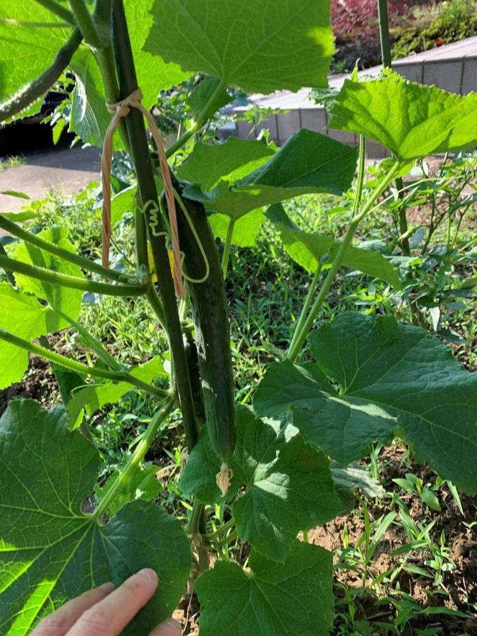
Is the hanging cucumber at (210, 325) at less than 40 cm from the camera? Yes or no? No
